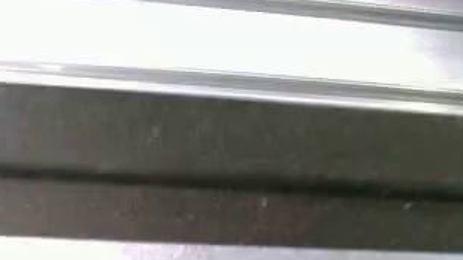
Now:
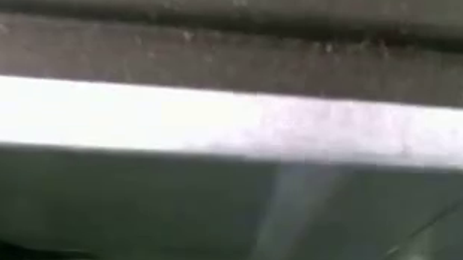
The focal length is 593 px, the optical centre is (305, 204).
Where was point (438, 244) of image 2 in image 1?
out of view
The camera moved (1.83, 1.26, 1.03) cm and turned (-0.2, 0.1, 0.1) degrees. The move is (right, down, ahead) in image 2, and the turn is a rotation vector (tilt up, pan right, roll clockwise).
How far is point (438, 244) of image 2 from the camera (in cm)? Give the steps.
In image 1: out of view, so can't triangulate
Depth by eye ≈ 12.2 cm
